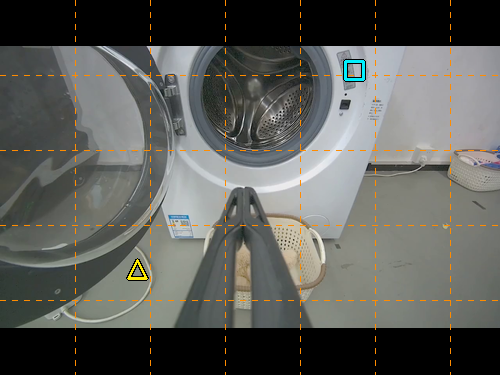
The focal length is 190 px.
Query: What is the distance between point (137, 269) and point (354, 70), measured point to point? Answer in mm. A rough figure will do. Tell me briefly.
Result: About 825 mm, straight-line.
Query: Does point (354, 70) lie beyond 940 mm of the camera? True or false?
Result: False.
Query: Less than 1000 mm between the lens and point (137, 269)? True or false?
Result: True.
